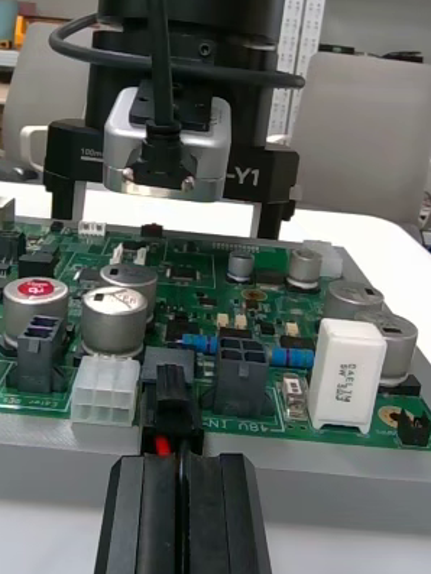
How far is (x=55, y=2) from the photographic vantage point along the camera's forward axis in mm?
2512

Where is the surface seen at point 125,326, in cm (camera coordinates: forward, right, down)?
(15.9, -2.5, 1.1)

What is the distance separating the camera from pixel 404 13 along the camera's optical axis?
2734 mm

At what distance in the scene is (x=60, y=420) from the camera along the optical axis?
13.7 cm

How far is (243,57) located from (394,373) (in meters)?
0.142

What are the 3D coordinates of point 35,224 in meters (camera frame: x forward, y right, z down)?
(0.264, -0.085, -0.029)

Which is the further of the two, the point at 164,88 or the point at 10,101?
the point at 10,101

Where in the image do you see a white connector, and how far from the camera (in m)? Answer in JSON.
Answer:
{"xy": [106, 389], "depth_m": 0.135}

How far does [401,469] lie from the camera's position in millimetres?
132

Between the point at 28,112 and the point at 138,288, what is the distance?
173.8 cm

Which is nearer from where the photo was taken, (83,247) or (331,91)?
(83,247)

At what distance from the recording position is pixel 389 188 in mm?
1772

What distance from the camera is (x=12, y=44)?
2.294 metres

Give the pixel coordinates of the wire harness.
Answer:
(161, 441)

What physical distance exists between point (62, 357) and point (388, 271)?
591 millimetres

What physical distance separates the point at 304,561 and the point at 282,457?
1.19 inches

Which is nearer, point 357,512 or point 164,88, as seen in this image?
point 357,512

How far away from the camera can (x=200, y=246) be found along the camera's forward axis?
0.829 feet

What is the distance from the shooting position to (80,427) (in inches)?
5.34
